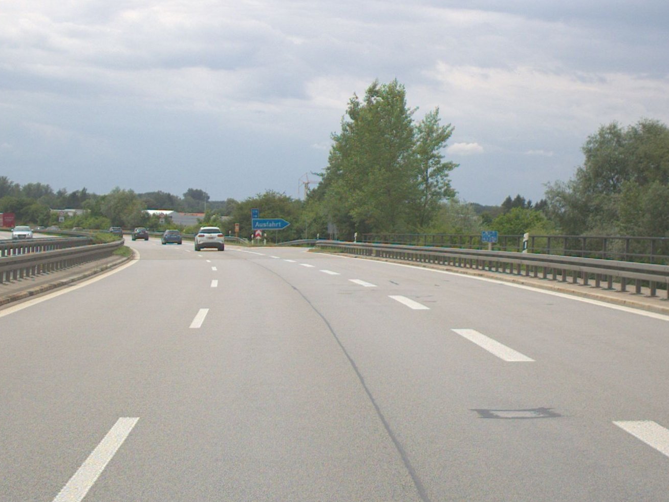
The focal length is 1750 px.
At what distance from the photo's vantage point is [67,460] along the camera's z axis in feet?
37.3

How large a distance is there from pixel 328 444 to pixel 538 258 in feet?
116

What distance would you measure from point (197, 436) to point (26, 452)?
1433 mm

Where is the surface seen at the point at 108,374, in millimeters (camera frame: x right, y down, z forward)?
(-2313, 1248, 17886)

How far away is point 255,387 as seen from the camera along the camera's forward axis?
650 inches

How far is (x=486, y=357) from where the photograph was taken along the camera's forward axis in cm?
2010

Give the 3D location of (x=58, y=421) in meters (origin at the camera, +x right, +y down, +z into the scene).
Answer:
(-2.16, 1.33, 13.71)

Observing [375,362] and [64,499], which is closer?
[64,499]

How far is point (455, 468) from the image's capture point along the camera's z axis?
11.0 m

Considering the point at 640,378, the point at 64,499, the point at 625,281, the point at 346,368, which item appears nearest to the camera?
the point at 64,499

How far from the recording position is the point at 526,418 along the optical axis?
13765 mm

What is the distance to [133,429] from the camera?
13111mm

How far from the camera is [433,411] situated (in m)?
14.3

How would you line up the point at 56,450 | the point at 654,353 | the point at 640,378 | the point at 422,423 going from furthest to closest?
the point at 654,353 → the point at 640,378 → the point at 422,423 → the point at 56,450

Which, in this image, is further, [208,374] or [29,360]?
[29,360]

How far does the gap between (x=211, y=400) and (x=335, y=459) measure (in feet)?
13.1

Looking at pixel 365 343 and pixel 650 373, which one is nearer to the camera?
pixel 650 373

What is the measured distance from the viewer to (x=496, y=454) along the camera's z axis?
1156cm

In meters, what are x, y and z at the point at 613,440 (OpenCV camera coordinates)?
(1.94, 1.31, 12.25)

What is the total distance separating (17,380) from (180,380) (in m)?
1.62

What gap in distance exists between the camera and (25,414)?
46.4ft

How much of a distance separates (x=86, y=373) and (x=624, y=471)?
8290 millimetres

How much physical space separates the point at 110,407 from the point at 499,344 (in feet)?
27.6
